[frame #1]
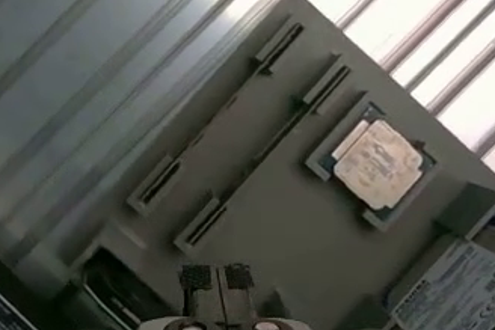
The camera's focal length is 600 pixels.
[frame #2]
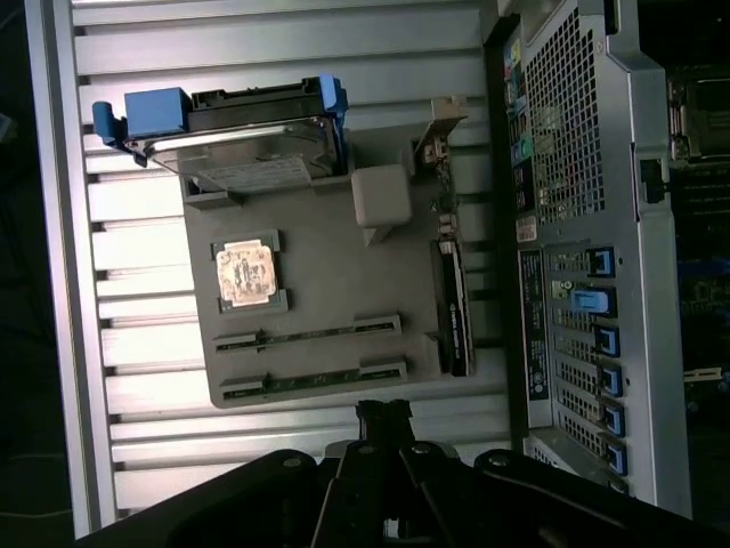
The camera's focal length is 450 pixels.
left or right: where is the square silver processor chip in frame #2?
left
